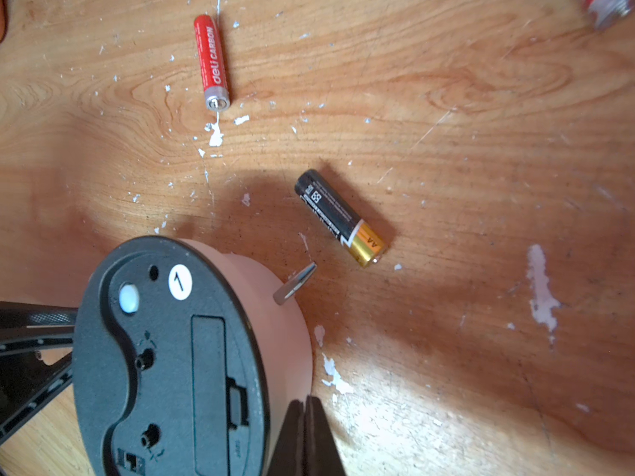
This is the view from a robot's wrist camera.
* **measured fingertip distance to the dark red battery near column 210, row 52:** 17.6 cm
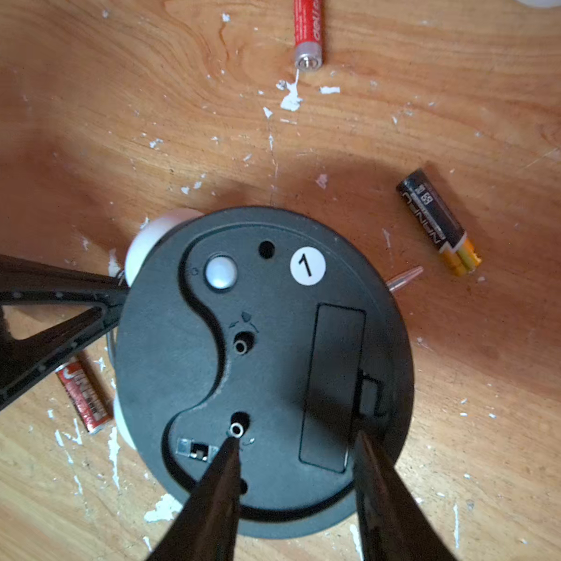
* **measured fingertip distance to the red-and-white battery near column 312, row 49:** 16.1 cm
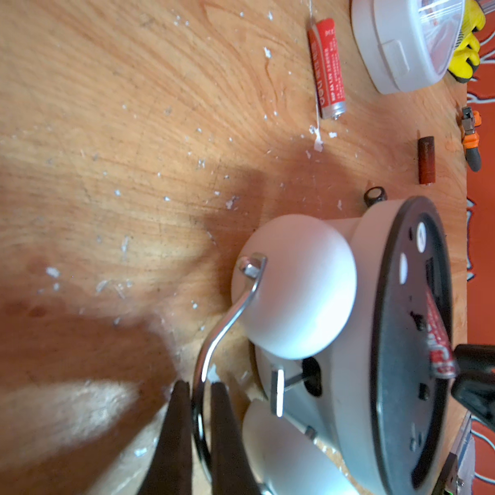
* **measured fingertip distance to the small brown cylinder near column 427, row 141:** 34.9 cm
